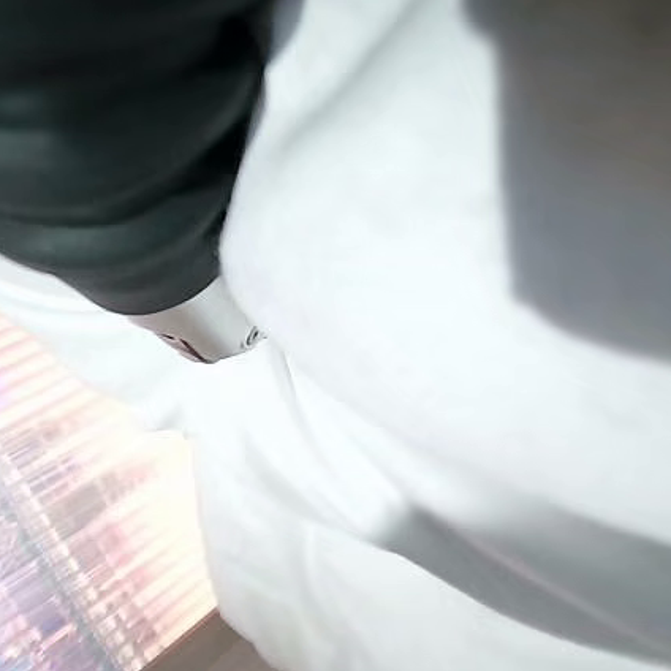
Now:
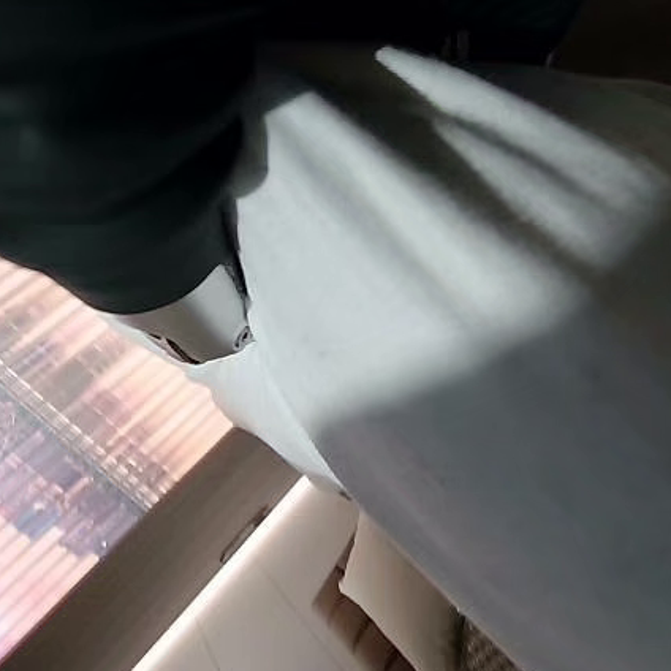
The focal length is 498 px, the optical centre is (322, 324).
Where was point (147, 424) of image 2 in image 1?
[148, 570]
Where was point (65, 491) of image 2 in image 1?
[43, 639]
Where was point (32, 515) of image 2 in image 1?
[1, 662]
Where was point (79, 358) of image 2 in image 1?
[98, 482]
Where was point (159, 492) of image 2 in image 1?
[142, 659]
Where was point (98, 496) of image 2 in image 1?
[77, 651]
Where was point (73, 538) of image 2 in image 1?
out of view
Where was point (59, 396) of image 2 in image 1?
[66, 523]
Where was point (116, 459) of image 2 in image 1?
[106, 608]
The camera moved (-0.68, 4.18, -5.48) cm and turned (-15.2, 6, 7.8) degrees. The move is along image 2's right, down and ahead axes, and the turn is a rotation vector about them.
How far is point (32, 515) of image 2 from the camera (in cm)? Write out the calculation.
Match in image 1: (1, 662)
Lens distortion: small
With the camera's turn undone = (1, 662) rotated by (15.2, -6, -7.8) degrees = (13, 549)
Shift in y = 549 − 515 = 34 px
Pixels from centre = 549 − 324 = 225 px
Depth = (focal length × move down − pixels from centre × move ahead) ÷ shift = (498 × 4.18 − 225 × (-5.48)) ÷ 34 = (2081.64 − (-1233)) ÷ 34 = 3314.64 ÷ 34 = 97.5 cm
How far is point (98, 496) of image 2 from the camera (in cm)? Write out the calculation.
Match in image 1: (77, 651)
Lens distortion: small
With the camera's turn undone = (77, 651) rotated by (15.2, -6, -7.8) degrees = (82, 527)
Shift in y = 527 − 496 = 31 px
Pixels from centre = 527 − 324 = 203 px
Depth = (focal length × move down − pixels from centre × move ahead) ÷ shift = (498 × 4.18 − 203 × (-5.48)) ÷ 31 = (2081.64 − (-1112.44)) ÷ 31 = 3194.08 ÷ 31 = 103.0 cm
